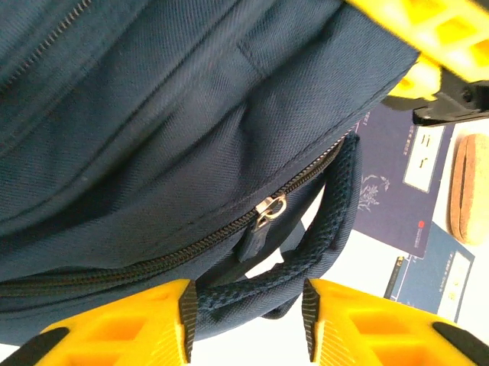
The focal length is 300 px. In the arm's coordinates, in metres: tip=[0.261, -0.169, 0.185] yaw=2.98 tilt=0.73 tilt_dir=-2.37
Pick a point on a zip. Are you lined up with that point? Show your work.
Zip: at (92, 280)
Where the gripper would land, going straight down: (216, 278)
Gap right in the picture ≈ -0.044 m
Gap up in the picture ≈ 0.002 m
Picture right, in the arm's axes = (cos(yaw), sin(yaw)) = (cos(2.98), sin(2.98)) = (-0.987, 0.161)
Picture up, in the arm's axes = (-sin(yaw), cos(yaw)) = (-0.161, -0.987)
Move = gap right · picture right + gap up · picture up = -0.044 · (-0.987, 0.161) + 0.002 · (-0.161, -0.987) = (0.043, -0.009) m
Goal = tip + move = (0.261, -0.169) + (0.043, -0.009) = (0.304, -0.178) m
Length of the move = √(0.043² + (-0.009)²) = 0.044 m
Lined up (within 0.02 m)? 0.044 ≥ 0.02, so no
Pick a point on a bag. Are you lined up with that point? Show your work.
Bag: at (166, 125)
Where the gripper would land, going straight down: (216, 278)
Gap right in the picture ≈ -0.026 m
Gap up in the picture ≈ 0.050 m
Picture right, in the arm's axes = (cos(yaw), sin(yaw)) = (cos(2.98), sin(2.98)) = (-0.987, 0.161)
Picture up, in the arm's axes = (-sin(yaw), cos(yaw)) = (-0.161, -0.987)
Move = gap right · picture right + gap up · picture up = -0.026 · (-0.987, 0.161) + 0.050 · (-0.161, -0.987) = (0.018, -0.054) m
Goal = tip + move = (0.261, -0.169) + (0.018, -0.054) = (0.279, -0.223) m
Length of the move = √(0.018² + (-0.054)²) = 0.057 m
Lined up (within 0.02 m)? 0.057 ≥ 0.02, so no
